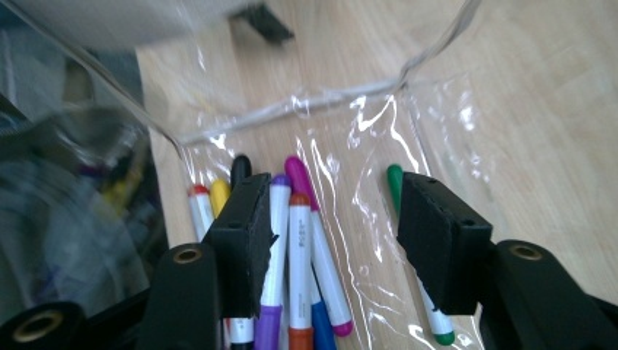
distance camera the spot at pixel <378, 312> 235 millimetres
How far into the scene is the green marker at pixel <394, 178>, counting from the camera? 247 millimetres
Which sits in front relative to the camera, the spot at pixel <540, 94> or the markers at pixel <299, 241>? the markers at pixel <299, 241>
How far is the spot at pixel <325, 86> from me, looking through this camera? 275 millimetres
